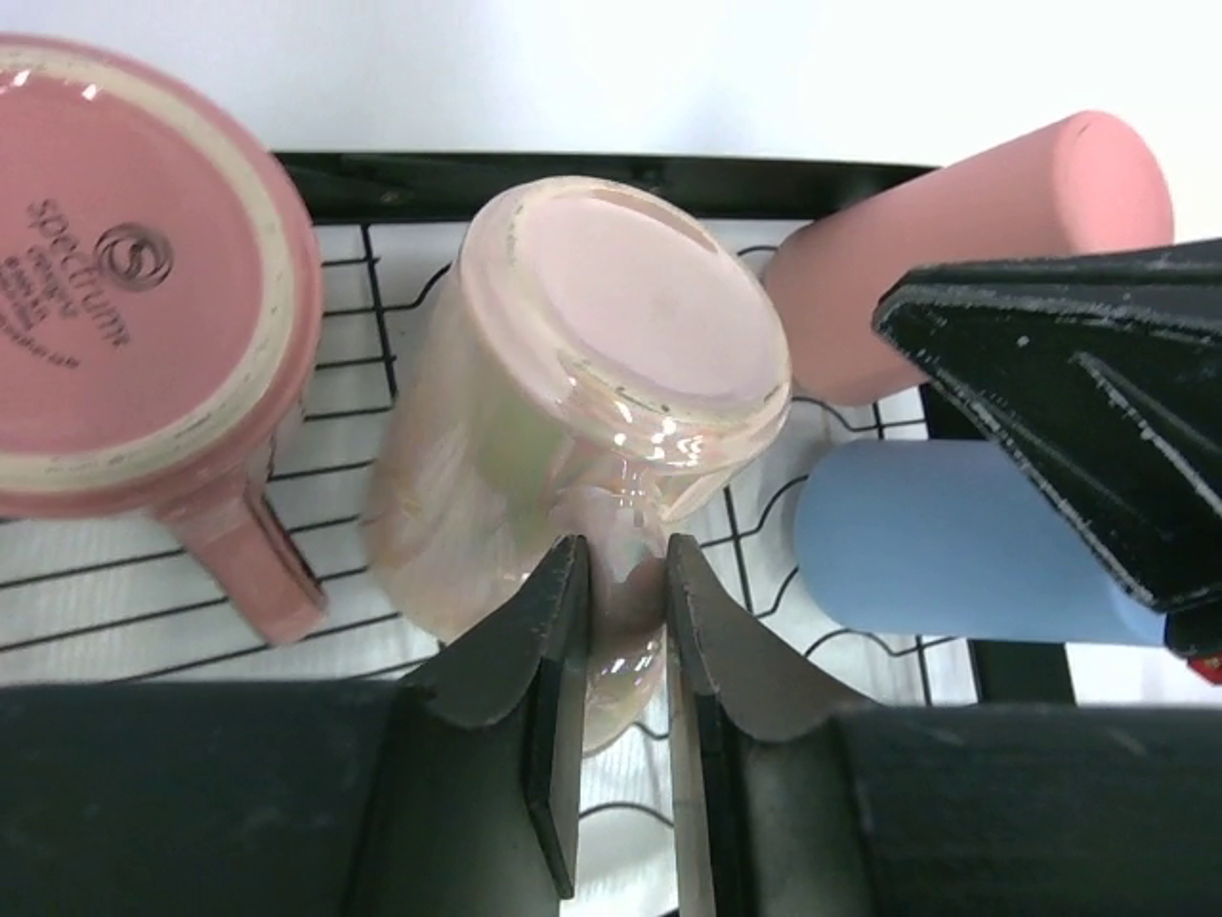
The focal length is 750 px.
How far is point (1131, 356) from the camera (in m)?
0.128
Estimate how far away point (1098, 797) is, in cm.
3.1
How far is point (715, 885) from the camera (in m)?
0.065
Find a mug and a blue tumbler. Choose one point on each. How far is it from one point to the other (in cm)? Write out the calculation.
Mug: pixel (604, 363), depth ≈ 14.7 cm
Blue tumbler: pixel (919, 535), depth ≈ 26.9 cm
Gap in the image plane ≈ 12.0 cm
Depth gap = 26.9 - 14.7 = 12.2 cm
Straight-line distance = √(gap in the image plane² + depth gap²) = √(12.0² + 12.2²) = 17.1 cm
